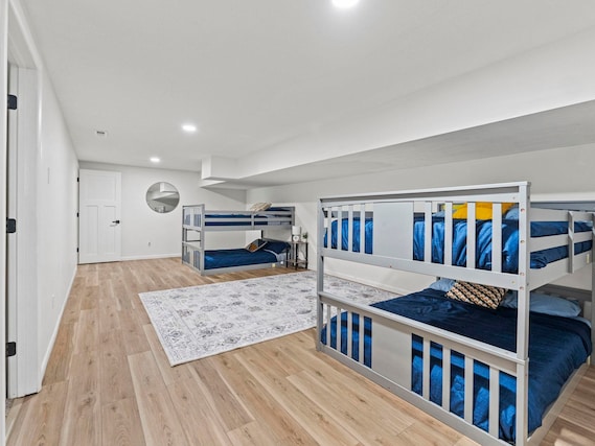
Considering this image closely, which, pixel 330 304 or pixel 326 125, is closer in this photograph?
pixel 330 304

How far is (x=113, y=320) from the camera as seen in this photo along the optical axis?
9.99ft

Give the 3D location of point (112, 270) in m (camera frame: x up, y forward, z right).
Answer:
(-0.89, 5.54, -3.49)

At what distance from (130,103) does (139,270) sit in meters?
3.58

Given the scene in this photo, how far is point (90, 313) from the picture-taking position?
3200 millimetres

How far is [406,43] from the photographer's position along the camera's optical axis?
74.1 inches

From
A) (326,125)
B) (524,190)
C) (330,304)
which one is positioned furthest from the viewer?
(326,125)

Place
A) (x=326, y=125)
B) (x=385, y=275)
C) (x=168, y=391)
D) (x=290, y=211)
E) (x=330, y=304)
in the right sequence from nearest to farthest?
(x=168, y=391)
(x=330, y=304)
(x=326, y=125)
(x=385, y=275)
(x=290, y=211)

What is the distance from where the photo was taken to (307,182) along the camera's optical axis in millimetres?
5886

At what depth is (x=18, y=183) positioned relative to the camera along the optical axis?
1.77 meters

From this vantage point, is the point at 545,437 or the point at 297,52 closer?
the point at 545,437

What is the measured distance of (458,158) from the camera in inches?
130

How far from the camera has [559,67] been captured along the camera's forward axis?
1.82 meters

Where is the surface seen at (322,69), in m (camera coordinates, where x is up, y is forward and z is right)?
(1.18, 2.25, 0.19)

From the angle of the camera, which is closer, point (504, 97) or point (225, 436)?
point (225, 436)

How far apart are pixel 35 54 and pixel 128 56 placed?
0.53 m

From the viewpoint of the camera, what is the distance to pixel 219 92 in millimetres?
2687

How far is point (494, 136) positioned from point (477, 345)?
1799 mm

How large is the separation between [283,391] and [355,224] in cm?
125

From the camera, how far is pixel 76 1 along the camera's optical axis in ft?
5.20

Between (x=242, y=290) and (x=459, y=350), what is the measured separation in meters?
3.10

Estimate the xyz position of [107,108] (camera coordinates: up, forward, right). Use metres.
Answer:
(1.22, 3.11, -2.01)

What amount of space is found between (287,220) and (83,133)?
11.9 feet
